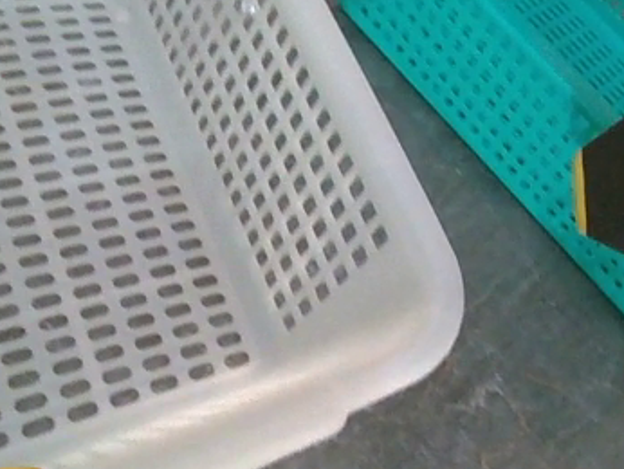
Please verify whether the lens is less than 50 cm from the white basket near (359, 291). yes
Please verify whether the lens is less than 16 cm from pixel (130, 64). no
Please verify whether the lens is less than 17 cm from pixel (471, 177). no
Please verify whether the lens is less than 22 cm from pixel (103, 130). no
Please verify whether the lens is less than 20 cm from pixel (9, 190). no
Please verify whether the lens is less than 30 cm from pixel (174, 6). no
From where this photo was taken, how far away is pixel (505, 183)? 40.1 cm
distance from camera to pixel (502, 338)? 35.6 cm
